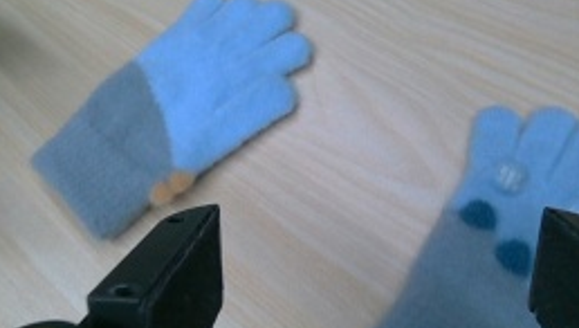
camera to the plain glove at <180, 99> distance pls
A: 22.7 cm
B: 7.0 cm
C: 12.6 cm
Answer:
A
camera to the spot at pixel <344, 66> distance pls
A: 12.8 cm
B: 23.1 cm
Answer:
B
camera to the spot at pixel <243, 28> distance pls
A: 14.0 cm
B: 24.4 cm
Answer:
B
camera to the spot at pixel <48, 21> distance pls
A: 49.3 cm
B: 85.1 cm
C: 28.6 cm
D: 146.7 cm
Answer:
C
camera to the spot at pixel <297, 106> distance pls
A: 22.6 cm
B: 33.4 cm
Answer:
A
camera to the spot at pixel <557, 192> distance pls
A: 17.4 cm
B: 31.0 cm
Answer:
A
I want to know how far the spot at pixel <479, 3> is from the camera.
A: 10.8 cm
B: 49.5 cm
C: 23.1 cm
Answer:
C
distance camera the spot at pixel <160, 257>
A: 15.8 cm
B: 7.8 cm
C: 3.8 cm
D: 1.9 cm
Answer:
B
